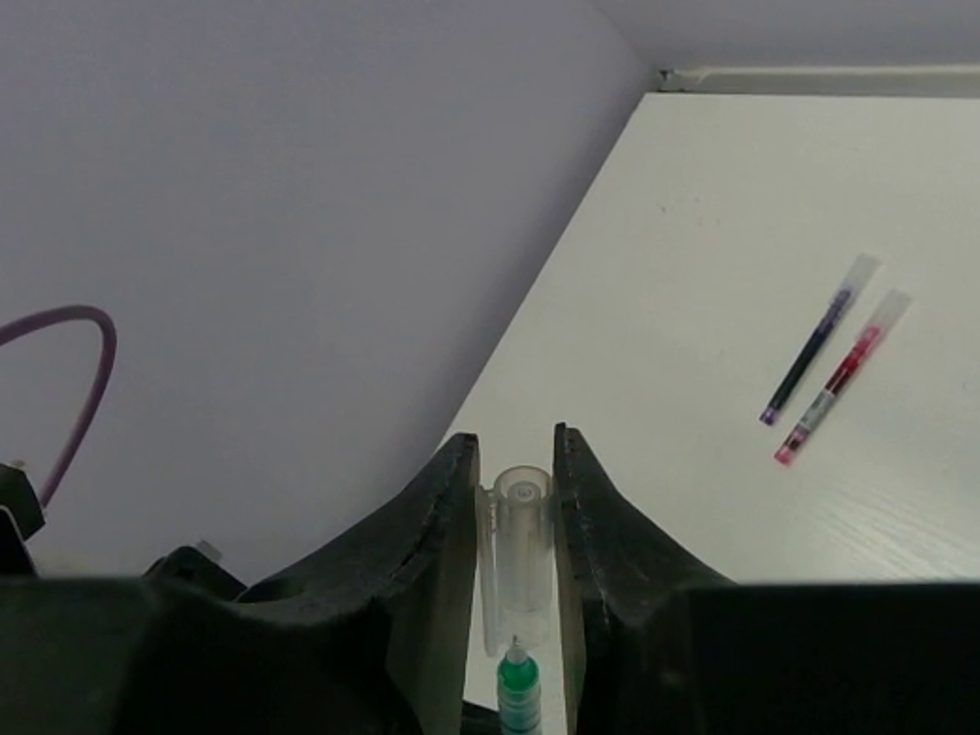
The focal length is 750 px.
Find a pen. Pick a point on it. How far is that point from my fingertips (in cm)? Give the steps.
Where the fingertips would meet: pixel (518, 444), depth ≈ 14.9 cm
Pen: pixel (894, 304), depth ≈ 49.9 cm
Ahead = object depth − fingertip depth = 49.9 − 14.9 = 35.0 cm
Right of the fingertips ≈ 24.1 cm
Down from the fingertips ≈ -4.9 cm
Straight-line distance = √(ahead² + right² + down²) = √(35.0² + 24.1² + (-4.9)²) = 42.8 cm
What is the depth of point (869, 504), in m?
0.45
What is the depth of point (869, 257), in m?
0.53
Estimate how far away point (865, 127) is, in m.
0.58
